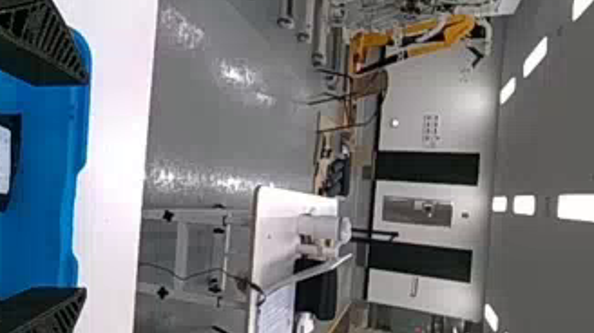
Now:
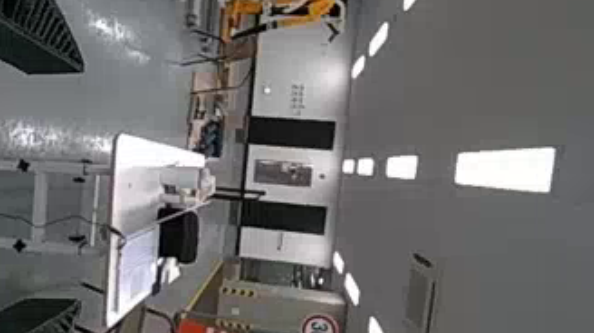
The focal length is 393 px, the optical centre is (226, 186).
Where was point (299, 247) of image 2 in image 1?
[438, 294]
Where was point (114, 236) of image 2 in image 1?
[254, 291]
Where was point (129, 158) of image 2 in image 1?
[268, 210]
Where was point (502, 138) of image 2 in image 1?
out of view
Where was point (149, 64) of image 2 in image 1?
[276, 106]
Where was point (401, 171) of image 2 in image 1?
[578, 211]
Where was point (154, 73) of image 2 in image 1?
[281, 114]
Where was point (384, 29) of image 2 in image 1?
[543, 46]
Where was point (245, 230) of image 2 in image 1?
[373, 273]
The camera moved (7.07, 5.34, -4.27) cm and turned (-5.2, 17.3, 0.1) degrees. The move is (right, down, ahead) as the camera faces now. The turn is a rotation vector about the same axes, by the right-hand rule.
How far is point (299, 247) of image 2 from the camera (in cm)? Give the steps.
Same point in image 1: (438, 294)
Lens distortion: small
Corrected for the turn = (438, 294) rotated by (5.2, -17.3, -0.1) degrees = (300, 247)
Parallax in x = 300 - 299 = 1 px, too small to triangulate
Depth by eye: about 1008.7 cm
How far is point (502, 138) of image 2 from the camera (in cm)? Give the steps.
Same point in image 1: out of view, so can't triangulate
Depth by eye: about 282.0 cm
